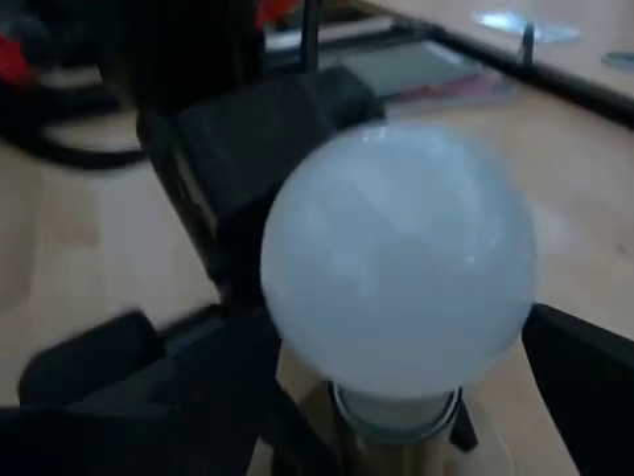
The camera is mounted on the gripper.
**Now determine: point (589, 79) or point (280, 226), which is farther from the camera? Use a full sentence.**
Of the pair point (589, 79) and point (280, 226), the one farther out is point (589, 79).

**farther from camera: point (103, 192) than point (600, 35)?**
No.

**Let me check the distance from point (280, 226) to point (589, 79). Round it. Use a full sentence.**
The Euclidean distance from point (280, 226) to point (589, 79) measures 22 inches.

